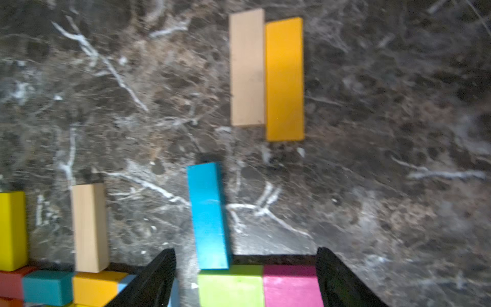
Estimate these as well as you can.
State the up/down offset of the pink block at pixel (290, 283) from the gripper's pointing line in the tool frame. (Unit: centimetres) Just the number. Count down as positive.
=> +6.3
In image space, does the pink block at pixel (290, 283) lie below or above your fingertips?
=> below
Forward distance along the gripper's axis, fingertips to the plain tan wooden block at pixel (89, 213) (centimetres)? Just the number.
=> 7.7
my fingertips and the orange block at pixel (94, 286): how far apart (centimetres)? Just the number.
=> 19.9
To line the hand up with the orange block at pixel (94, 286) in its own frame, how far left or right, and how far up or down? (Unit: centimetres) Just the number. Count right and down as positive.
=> (-16.1, +10.9)
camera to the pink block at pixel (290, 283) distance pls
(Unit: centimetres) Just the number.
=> 14.3
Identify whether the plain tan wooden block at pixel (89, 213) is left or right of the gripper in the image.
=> left
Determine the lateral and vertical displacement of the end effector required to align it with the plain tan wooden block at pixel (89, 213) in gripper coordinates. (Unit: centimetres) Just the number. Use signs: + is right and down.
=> (-16.6, +4.5)
